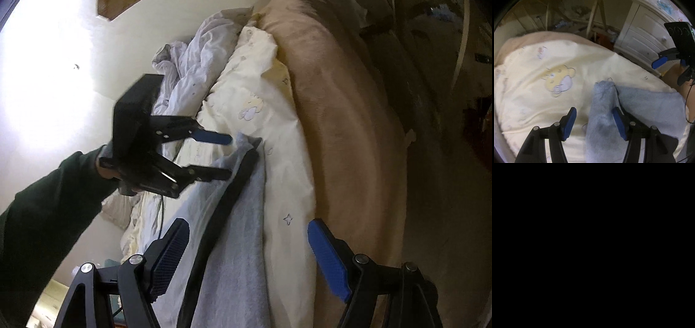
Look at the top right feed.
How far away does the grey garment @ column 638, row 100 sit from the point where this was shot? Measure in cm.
~13.5 cm
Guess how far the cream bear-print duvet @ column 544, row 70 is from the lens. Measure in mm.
~131 mm
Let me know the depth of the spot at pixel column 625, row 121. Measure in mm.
~81 mm
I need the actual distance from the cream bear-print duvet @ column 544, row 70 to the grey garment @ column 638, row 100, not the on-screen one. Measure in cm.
~19.7 cm
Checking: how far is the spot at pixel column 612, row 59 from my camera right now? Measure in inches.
~5.6 in
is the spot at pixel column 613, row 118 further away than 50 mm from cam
yes
